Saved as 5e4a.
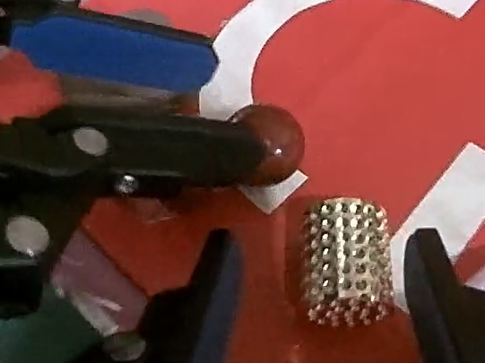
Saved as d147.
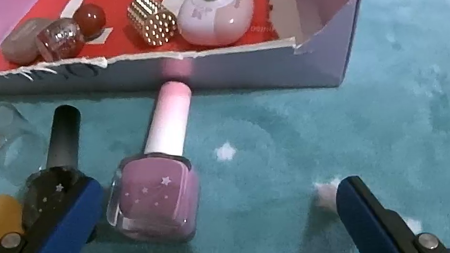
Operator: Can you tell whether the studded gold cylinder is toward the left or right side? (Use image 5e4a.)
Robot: right
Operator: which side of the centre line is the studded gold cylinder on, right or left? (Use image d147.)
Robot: left
